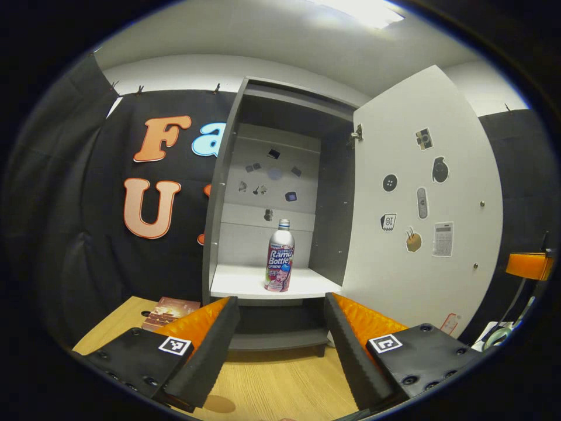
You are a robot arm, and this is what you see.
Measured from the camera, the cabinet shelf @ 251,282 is 47.2 cm away.
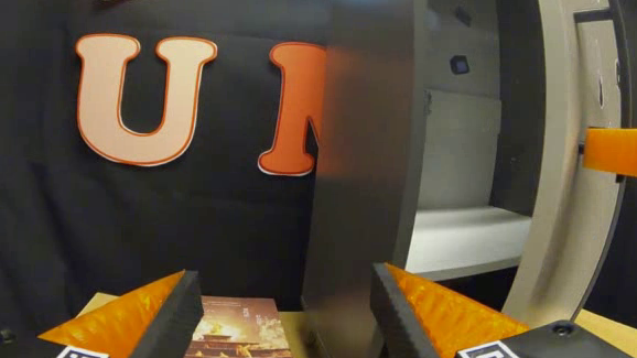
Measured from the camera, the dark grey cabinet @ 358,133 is 41.4 cm away.
